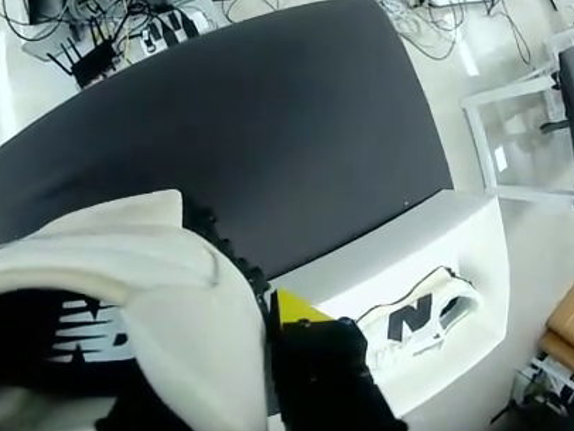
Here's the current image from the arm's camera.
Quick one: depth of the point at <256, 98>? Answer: 42.6 cm, roughly.
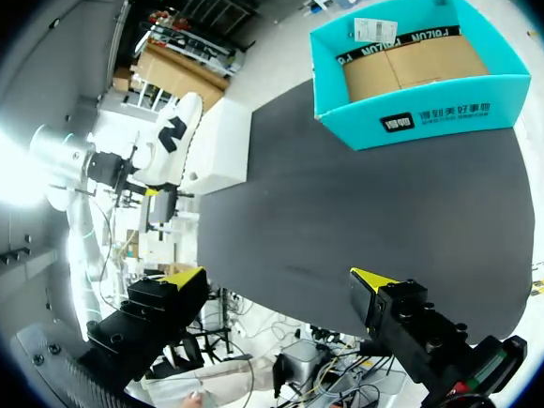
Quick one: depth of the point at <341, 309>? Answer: 37.2 cm, roughly.
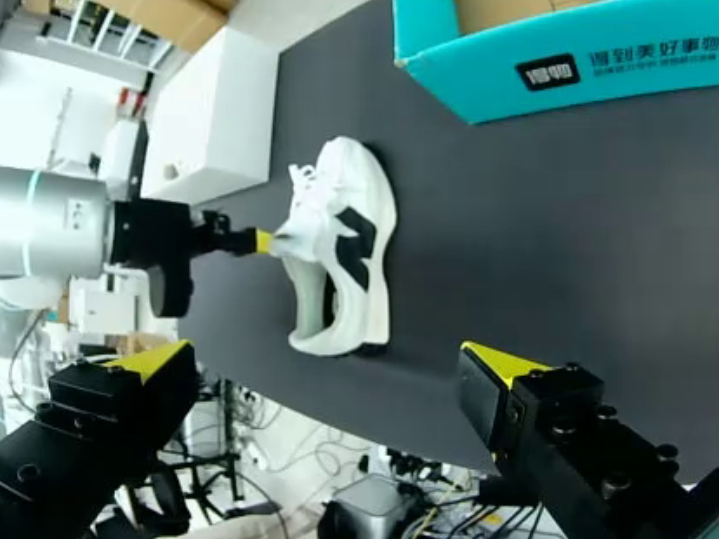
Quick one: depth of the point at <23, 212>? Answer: 20.1 cm, roughly.
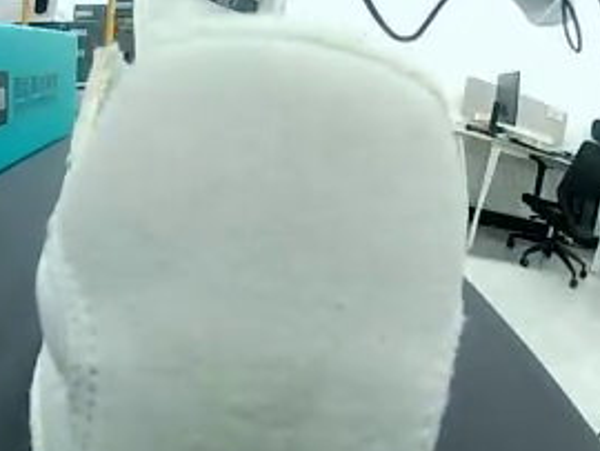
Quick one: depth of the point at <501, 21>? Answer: 315.1 cm, roughly.
